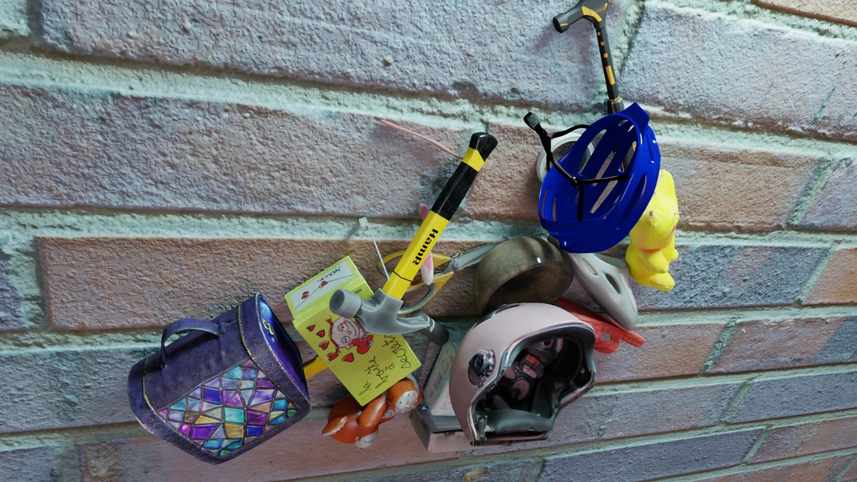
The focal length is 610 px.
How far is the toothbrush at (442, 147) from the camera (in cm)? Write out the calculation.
Edge pixels: (379, 120), (491, 164)
Physical size across the line of sight ≈ 16.6 cm
Size in the image = √((491 − 379)² + (164 − 120)²) = 120 px
Depth = focal length × physical size ÷ size in the image = 610 × 16.6 ÷ 120 = 84.4 cm
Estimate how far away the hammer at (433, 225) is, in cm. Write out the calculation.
Edge pixels: (496, 138), (340, 316)
Physical size across the line of sight ≈ 33.2 cm
Size in the image = √((496 − 340)² + (316 − 138)²) = 237 px
Depth = focal length × physical size ÷ size in the image = 610 × 33.2 ÷ 237 = 85.5 cm
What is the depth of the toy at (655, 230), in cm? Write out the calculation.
Edge pixels: (661, 169), (648, 286)
Physical size across the line of sight ≈ 19.7 cm
Size in the image = √((661 − 648)² + (286 − 169)²) = 118 px
Depth = focal length × physical size ÷ size in the image = 610 × 19.7 ÷ 118 = 101.8 cm
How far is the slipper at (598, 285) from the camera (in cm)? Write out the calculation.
Edge pixels: (571, 253), (632, 329)
Physical size across the line of sight ≈ 16.6 cm
Size in the image = √((632 − 571)² + (329 − 253)²) = 97 px
Depth = focal length × physical size ÷ size in the image = 610 × 16.6 ÷ 97 = 104.4 cm
